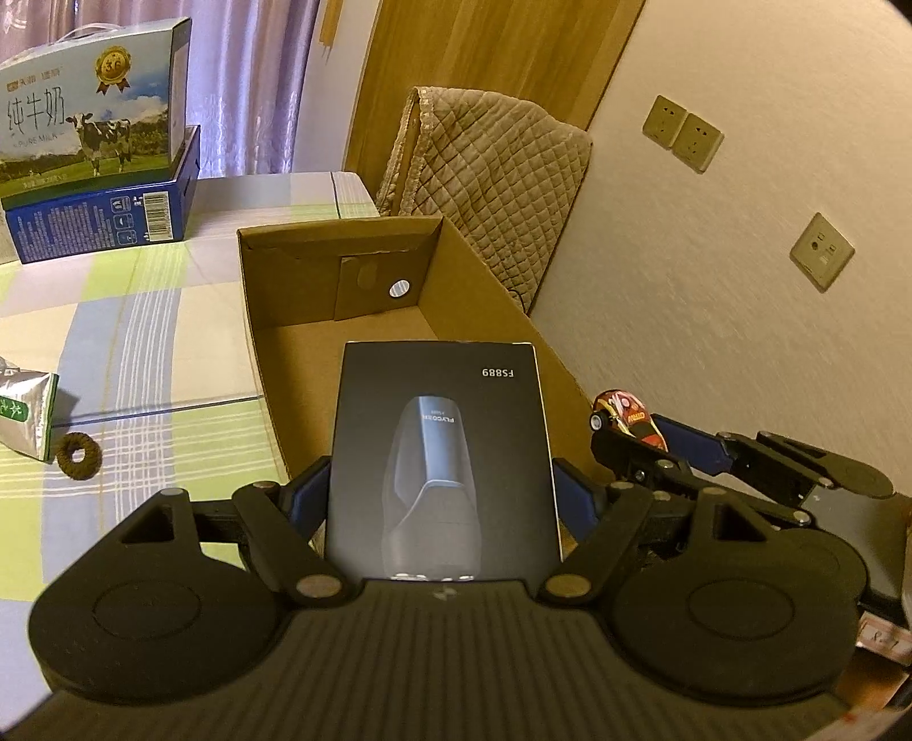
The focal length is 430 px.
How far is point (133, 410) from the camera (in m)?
0.320
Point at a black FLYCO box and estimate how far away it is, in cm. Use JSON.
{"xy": [442, 484], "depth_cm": 13.3}
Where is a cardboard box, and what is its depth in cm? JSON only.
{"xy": [128, 137], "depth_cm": 34.0}
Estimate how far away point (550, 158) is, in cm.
76.5
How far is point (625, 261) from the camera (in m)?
0.781
